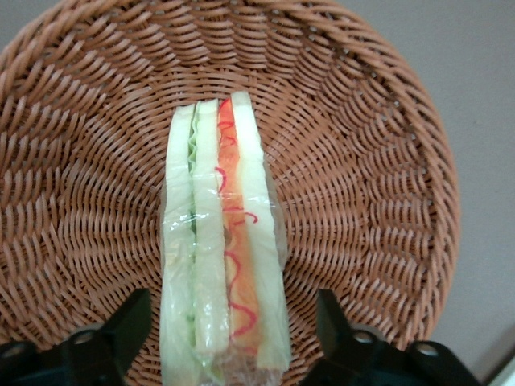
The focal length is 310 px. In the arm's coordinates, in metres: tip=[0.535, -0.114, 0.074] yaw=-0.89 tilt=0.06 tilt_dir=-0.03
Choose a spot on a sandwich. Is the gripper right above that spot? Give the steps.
Sandwich: at (224, 265)
Spot straight below the gripper: (236, 297)
Gap right in the image ~ -0.004 m
Gap up in the image ~ 0.030 m
Image right, in the arm's axes = (cos(yaw), sin(yaw)) = (cos(-0.89), sin(-0.89)) = (0.629, -0.777)
Image up, in the arm's axes = (-sin(yaw), cos(yaw)) = (0.777, 0.629)
Move = gap right * image right + gap up * image up = -0.004 * (0.629, -0.777) + 0.030 * (0.777, 0.629) = (0.021, 0.022) m
Goal = tip + move = (0.535, -0.114) + (0.021, 0.022) = (0.556, -0.092) m
Length of the move = sqrt(0.021**2 + 0.022**2) = 0.030 m
Lined up (within 0.02 m)? 0.030 >= 0.02, so no
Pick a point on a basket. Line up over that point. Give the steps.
Basket: at (362, 161)
Spot straight below the gripper: (236, 297)
Gap right in the image ~ 0.086 m
Gap up in the image ~ 0.069 m
Image right, in the arm's axes = (cos(yaw), sin(yaw)) = (cos(-0.89), sin(-0.89)) = (0.629, -0.777)
Image up, in the arm's axes = (-sin(yaw), cos(yaw)) = (0.777, 0.629)
Move = gap right * image right + gap up * image up = 0.086 * (0.629, -0.777) + 0.069 * (0.777, 0.629) = (0.108, -0.023) m
Goal = tip + move = (0.535, -0.114) + (0.108, -0.023) = (0.643, -0.137) m
Length of the move = sqrt(0.108**2 + (-0.023)**2) = 0.110 m
Lined up to begin with (within 0.02 m)? 0.110 >= 0.02, so no
